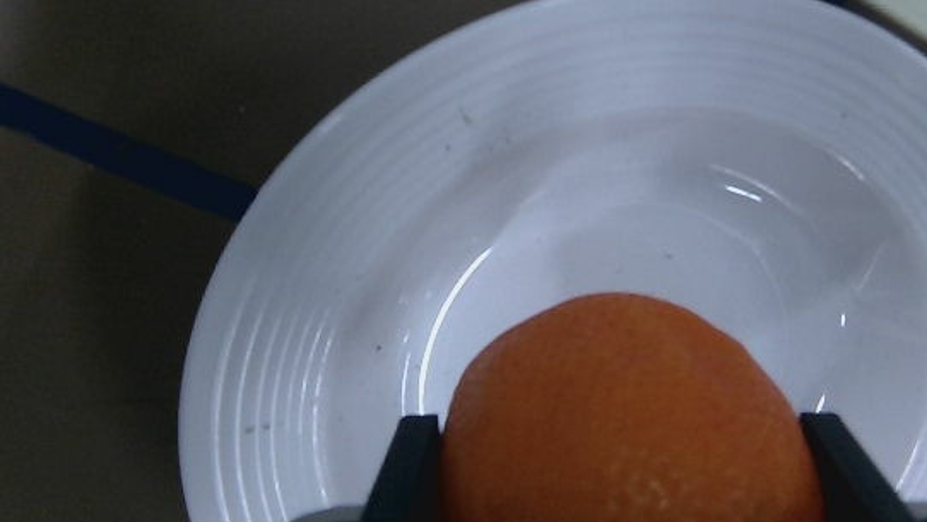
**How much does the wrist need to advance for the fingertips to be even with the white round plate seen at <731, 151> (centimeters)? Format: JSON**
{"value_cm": 4.3}

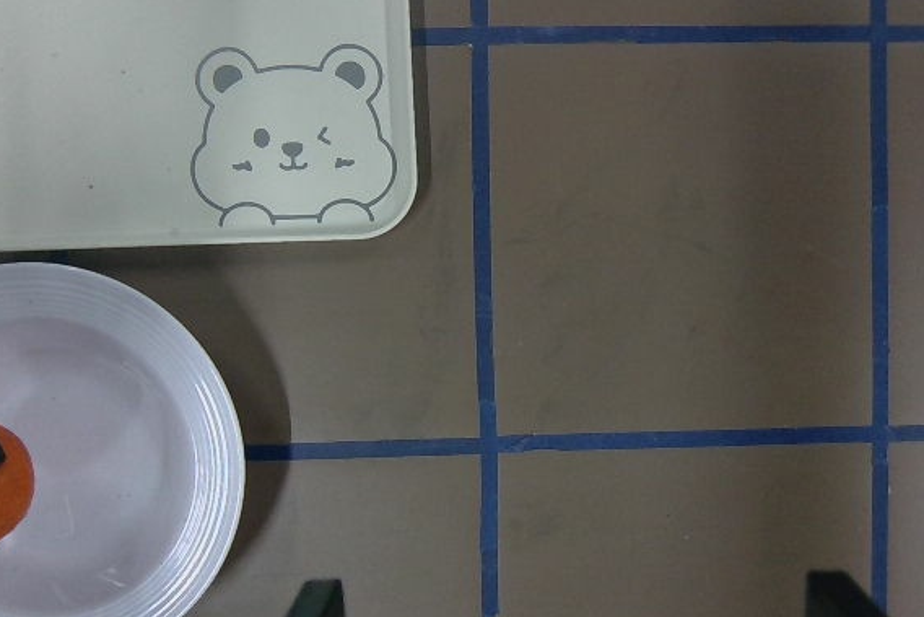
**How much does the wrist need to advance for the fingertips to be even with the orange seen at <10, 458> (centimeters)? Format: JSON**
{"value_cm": 21.1}

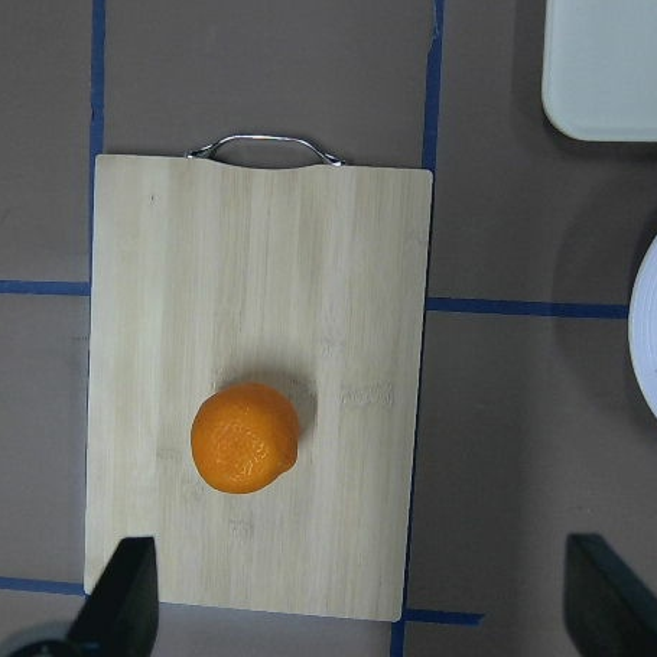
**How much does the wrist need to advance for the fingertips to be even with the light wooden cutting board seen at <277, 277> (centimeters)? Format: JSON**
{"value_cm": 33.0}

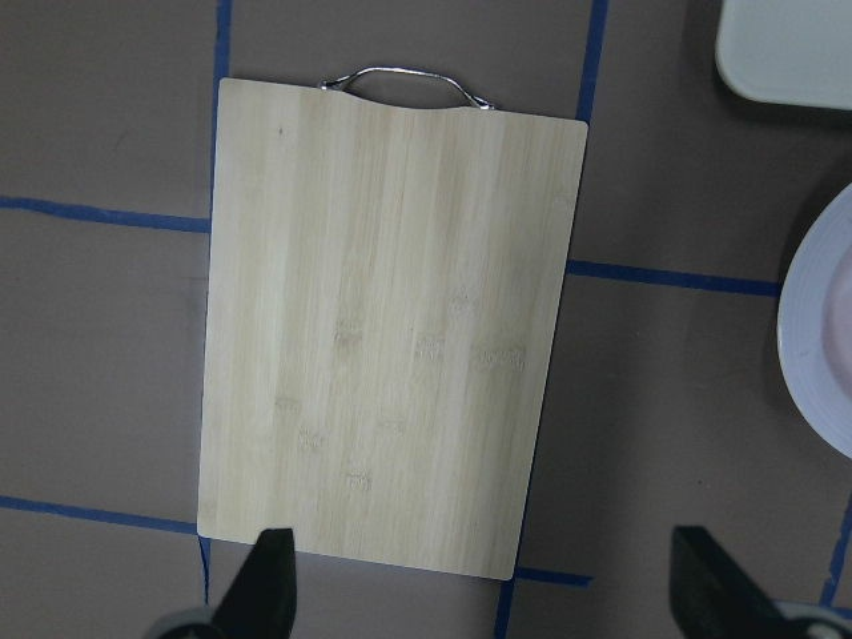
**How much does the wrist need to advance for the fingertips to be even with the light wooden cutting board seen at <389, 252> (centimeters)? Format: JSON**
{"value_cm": 27.1}

